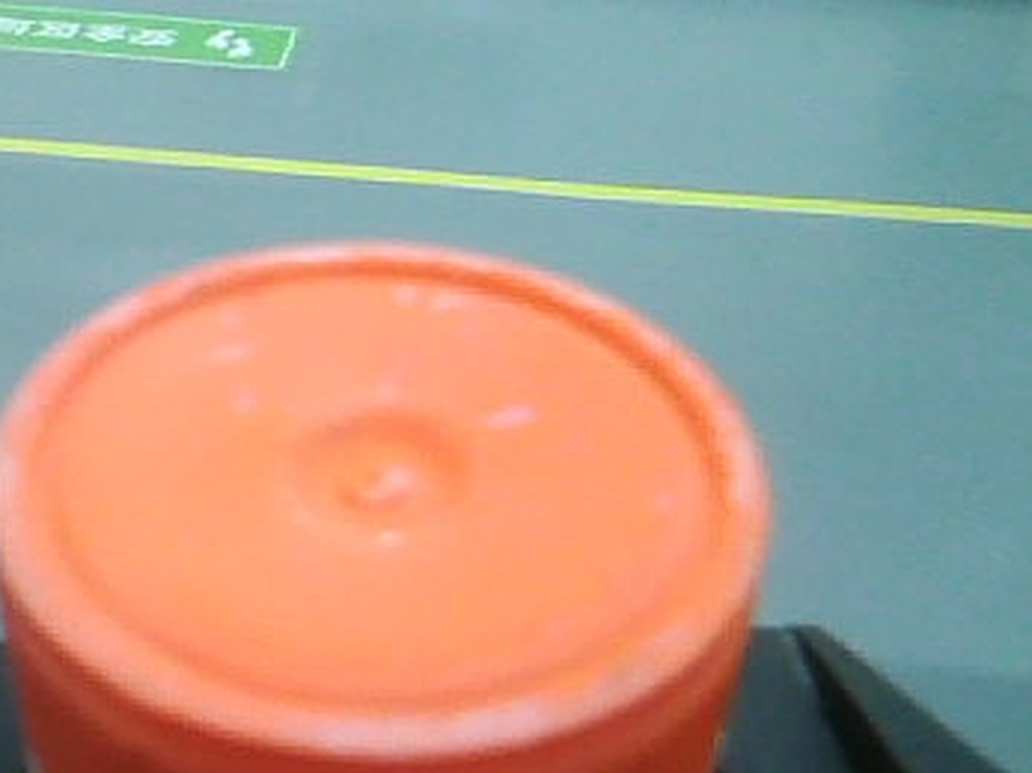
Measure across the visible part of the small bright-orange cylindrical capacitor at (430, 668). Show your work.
Physical size: about 3.9 cm
Edge pixels: (13, 668), (739, 668)
Size in pixels = 739 - 13 = 726 px
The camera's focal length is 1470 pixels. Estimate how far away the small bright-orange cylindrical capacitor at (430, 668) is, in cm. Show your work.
Depth = focal length * physical size / size in pixels = 1470 * 3.9 / 726 = 7.9 cm
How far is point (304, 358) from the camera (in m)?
0.092
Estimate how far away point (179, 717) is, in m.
0.072
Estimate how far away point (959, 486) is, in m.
1.902
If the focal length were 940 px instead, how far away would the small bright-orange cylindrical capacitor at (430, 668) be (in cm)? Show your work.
Depth = focal length * physical size / size in pixels = 940 * 3.9 / 726 = 5.0 cm
